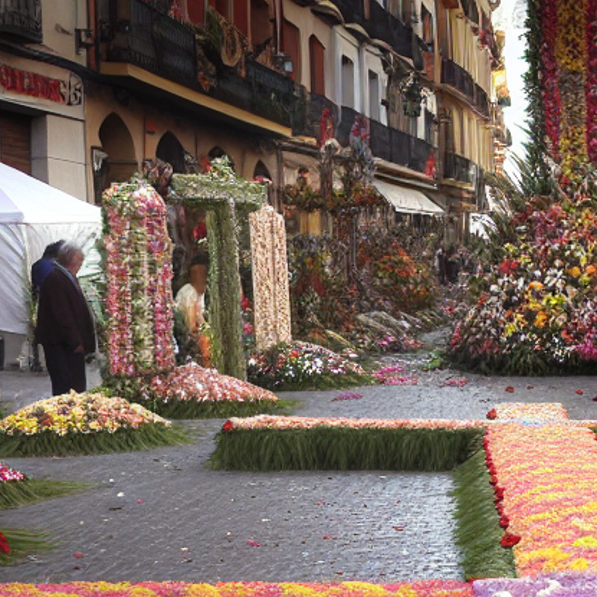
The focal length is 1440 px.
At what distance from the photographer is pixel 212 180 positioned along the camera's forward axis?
14497mm

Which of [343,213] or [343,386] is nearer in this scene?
[343,386]

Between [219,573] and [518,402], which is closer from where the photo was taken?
[219,573]

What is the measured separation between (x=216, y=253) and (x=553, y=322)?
13.9 ft

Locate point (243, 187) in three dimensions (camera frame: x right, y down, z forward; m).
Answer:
(-0.55, -1.12, 14.88)

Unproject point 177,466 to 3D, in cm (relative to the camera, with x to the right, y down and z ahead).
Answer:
(-79, 111, 955)

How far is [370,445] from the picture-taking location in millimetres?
9539

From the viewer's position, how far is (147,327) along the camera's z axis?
40.9 feet

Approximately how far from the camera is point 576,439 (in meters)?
8.62

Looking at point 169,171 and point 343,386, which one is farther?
point 169,171

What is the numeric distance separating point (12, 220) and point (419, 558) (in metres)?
10.6

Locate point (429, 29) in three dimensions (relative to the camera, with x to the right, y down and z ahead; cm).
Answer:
(470, -957, 5184)

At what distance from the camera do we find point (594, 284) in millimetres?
16364

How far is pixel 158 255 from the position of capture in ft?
41.1

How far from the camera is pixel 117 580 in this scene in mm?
5949

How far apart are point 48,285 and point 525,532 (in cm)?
658

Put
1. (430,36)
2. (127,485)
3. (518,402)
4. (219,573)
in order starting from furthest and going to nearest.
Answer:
(430,36) → (518,402) → (127,485) → (219,573)

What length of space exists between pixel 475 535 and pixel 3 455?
4.68m

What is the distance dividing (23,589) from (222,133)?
23.8m

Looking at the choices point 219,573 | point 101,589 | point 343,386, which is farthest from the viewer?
point 343,386

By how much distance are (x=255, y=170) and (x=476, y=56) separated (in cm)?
4002

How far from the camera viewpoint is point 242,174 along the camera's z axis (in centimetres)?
2991

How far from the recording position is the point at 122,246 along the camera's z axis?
12.4 metres
